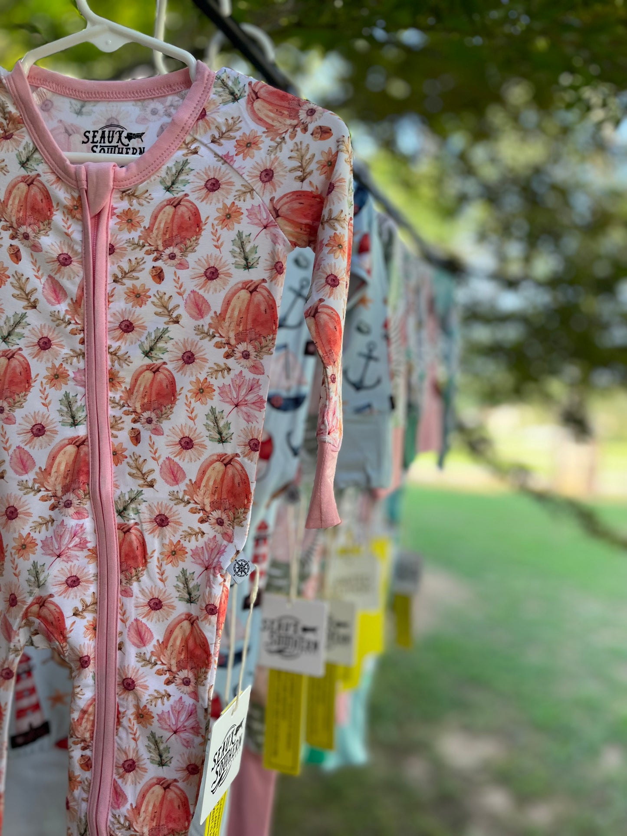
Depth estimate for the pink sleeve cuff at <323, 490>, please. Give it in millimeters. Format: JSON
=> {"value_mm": 521}
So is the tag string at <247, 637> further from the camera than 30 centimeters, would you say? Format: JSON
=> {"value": true}
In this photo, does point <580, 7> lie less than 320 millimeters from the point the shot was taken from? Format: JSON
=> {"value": false}
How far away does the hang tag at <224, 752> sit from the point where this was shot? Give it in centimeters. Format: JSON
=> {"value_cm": 53.7}
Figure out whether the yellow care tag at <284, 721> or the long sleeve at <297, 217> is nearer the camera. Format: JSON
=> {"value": "long sleeve"}
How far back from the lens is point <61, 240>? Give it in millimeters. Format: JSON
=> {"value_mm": 545}
